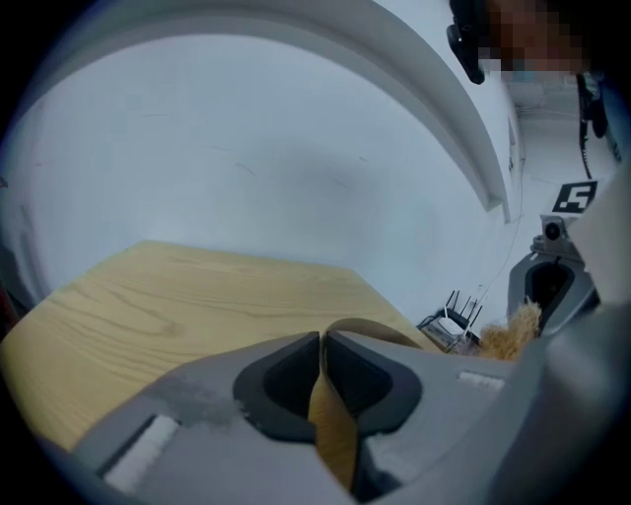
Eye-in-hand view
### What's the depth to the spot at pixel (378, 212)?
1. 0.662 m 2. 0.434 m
2

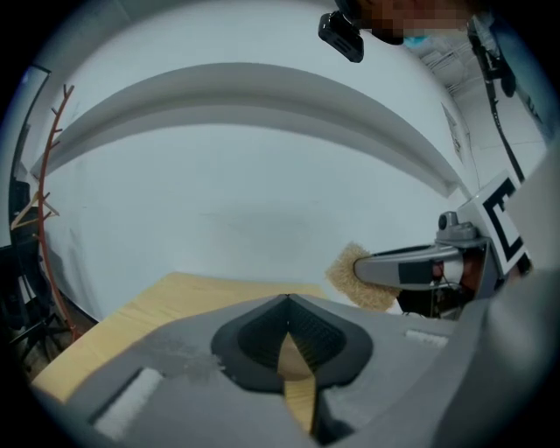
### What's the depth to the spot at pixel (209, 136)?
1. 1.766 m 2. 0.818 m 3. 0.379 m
3

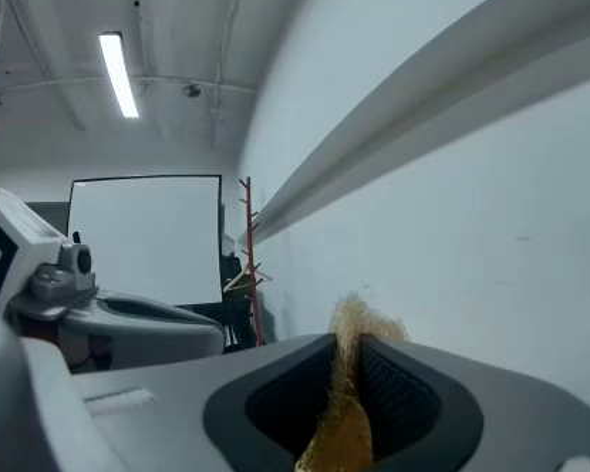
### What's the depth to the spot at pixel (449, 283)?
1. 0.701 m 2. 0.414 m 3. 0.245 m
2

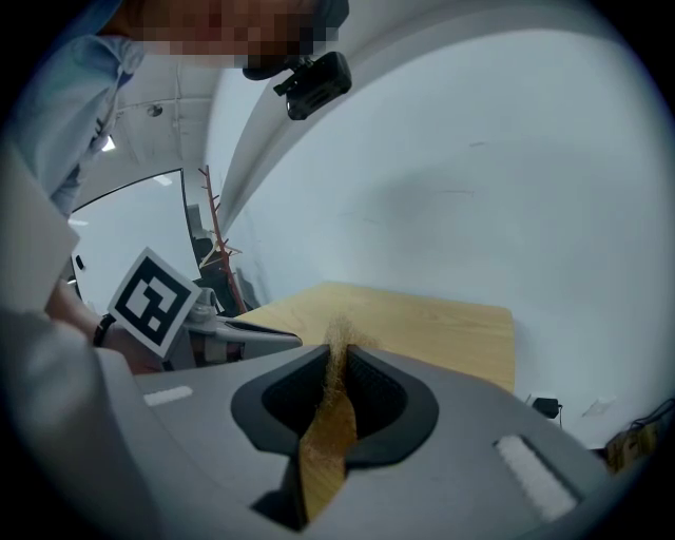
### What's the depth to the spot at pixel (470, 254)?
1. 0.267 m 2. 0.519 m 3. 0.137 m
1

